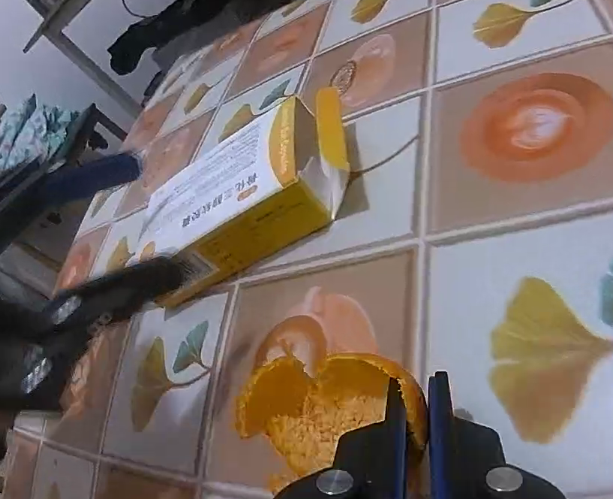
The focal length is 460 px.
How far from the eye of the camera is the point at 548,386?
0.379 ft

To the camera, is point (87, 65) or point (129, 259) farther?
point (87, 65)

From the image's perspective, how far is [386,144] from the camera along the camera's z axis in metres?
0.219

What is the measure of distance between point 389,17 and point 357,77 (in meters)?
0.070

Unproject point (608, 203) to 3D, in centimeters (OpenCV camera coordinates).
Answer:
(10.0, -1.7, 13.1)

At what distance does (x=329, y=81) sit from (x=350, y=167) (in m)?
0.097

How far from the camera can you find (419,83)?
0.232 metres

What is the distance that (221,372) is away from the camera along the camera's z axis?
0.674 ft

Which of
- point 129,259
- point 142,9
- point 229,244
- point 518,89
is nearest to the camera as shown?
point 518,89

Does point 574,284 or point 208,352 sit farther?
point 208,352

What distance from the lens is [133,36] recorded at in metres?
1.191

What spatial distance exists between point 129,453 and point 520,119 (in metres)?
0.253

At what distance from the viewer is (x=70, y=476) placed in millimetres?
249

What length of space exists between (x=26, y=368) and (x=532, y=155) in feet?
0.658

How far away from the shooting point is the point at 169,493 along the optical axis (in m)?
0.188

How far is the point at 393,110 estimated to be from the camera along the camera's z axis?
23.1cm

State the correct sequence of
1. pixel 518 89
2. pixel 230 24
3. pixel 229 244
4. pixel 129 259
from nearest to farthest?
pixel 518 89
pixel 229 244
pixel 129 259
pixel 230 24

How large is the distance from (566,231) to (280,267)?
128mm

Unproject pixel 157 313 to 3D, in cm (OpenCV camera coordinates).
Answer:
(-9.1, 3.6, 26.7)

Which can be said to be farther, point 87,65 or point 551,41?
point 87,65

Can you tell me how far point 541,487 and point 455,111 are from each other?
177 millimetres

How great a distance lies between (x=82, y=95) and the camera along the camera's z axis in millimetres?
1602

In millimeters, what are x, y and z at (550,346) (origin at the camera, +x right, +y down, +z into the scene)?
(71, 29, 121)
